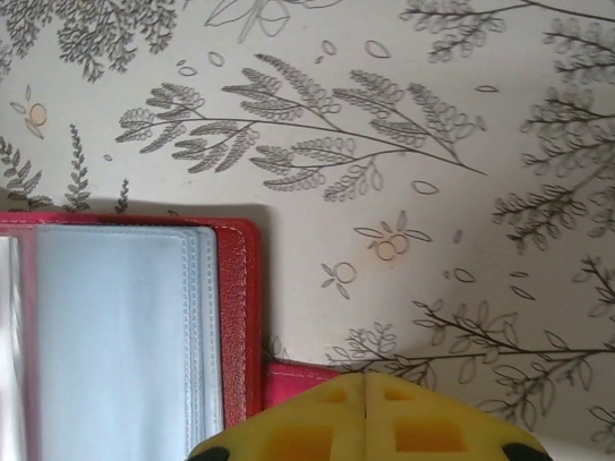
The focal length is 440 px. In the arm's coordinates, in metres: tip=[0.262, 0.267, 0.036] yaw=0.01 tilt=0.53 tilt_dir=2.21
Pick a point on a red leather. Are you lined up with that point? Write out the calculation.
Red leather: pixel (238, 235)
Spot straight below the gripper: (391, 361)
Offset right in the picture ≈ -0.041 m
Offset up in the picture ≈ 0.033 m
Picture right, in the arm's axes = (cos(yaw), sin(yaw)) = (cos(0.01), sin(0.01)) = (1.000, 0.010)
Picture up, in the arm's axes = (-sin(yaw), cos(yaw)) = (-0.010, 1.000)
Move = offset right × picture right + offset up × picture up = -0.041 × (1.000, 0.010) + 0.033 × (-0.010, 1.000) = (-0.041, 0.033) m
Goal = tip + move = (0.262, 0.267) + (-0.041, 0.033) = (0.221, 0.300) m
Length of the move = √((-0.041)² + 0.033²) = 0.053 m
Lined up (within 0.02 m)? 0.053 ≥ 0.02, so no
